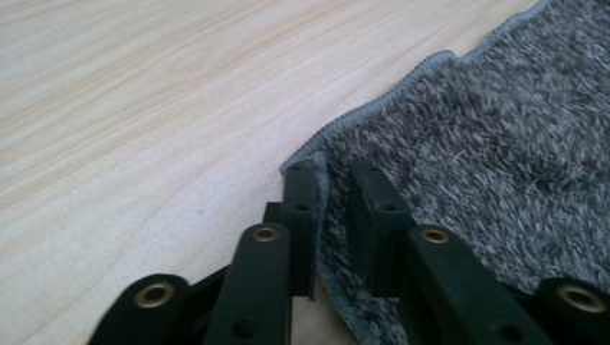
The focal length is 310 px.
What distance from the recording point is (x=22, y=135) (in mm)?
128

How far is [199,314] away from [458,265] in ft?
0.172

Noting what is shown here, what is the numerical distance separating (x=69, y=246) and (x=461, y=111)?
14.6cm

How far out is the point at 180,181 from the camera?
0.394ft

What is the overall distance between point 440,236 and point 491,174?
4.4 centimetres

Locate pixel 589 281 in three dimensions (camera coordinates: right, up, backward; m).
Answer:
(0.080, -0.031, -0.088)

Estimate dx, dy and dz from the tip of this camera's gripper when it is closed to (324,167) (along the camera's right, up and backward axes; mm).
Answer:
(-3, 9, 13)

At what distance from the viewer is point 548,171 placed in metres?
0.097

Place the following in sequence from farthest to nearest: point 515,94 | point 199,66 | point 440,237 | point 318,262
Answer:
point 199,66 > point 515,94 > point 318,262 > point 440,237

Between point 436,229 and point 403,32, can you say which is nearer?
point 436,229

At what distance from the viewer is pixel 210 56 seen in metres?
0.145

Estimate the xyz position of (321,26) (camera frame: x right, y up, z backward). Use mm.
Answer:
(8, 72, -153)

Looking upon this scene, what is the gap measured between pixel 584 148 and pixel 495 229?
0.043 meters

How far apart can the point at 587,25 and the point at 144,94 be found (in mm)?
204

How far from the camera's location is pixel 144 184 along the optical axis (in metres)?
0.120

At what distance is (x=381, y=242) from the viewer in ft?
0.240

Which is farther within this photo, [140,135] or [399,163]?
[140,135]

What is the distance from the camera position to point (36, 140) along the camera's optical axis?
128 millimetres

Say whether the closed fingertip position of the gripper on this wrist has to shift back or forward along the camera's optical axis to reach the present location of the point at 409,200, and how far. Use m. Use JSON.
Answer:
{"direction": "back", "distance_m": 0.017}

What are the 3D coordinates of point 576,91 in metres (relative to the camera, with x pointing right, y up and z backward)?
(0.106, 0.032, -0.121)

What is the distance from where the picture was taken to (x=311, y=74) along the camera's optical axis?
0.141 meters

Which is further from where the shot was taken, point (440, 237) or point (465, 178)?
point (465, 178)

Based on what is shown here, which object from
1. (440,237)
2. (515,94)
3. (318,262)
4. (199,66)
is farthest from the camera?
(199,66)

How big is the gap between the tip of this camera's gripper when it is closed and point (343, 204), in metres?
0.018

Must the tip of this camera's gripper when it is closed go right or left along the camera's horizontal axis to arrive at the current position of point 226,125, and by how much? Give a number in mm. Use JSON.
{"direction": "left", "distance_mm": 42}

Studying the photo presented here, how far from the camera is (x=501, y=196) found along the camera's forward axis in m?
0.096
